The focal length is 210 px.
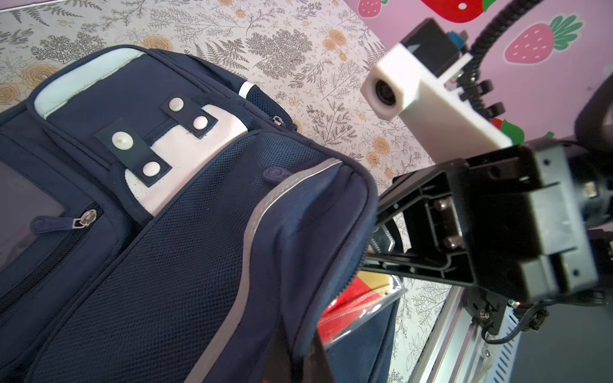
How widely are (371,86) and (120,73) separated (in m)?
0.264

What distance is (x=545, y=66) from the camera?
0.418 meters

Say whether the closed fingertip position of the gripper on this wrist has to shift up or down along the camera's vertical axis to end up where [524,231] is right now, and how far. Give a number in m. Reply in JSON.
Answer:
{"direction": "up", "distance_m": 0.038}

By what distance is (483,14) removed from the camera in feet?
1.430

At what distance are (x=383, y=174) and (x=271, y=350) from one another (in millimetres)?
372

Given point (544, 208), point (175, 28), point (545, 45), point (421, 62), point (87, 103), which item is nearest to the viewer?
point (544, 208)

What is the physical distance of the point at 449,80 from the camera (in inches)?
5.09

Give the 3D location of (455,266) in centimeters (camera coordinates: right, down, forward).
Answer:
(9.1, 3.5, 12.3)

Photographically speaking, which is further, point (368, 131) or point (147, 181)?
point (368, 131)

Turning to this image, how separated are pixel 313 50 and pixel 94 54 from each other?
1.181 ft

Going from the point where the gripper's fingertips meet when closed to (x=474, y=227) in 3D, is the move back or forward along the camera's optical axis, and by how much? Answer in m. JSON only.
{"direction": "forward", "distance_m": 0.026}

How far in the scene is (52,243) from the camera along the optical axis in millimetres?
163

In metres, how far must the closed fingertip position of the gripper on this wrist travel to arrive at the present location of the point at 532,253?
0.111

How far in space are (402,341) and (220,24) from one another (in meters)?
0.577

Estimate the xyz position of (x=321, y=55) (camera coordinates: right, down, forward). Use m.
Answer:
(0.050, -0.285, 0.448)

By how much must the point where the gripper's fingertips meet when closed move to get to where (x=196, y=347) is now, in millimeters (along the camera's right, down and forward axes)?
(-64, 37, 43)

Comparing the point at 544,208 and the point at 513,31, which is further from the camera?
the point at 513,31

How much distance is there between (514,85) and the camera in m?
0.460

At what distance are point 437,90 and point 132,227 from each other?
0.782 ft

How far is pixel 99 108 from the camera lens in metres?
0.212

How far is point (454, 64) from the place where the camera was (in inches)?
4.83

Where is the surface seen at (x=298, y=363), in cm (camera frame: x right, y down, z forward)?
(0.0, 4.8, 6.8)

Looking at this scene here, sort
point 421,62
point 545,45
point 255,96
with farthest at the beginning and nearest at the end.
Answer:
point 545,45, point 255,96, point 421,62

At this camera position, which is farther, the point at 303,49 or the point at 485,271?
the point at 303,49

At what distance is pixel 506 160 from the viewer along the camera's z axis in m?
0.103

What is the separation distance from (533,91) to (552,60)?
0.173ft

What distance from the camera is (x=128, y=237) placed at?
0.573 ft
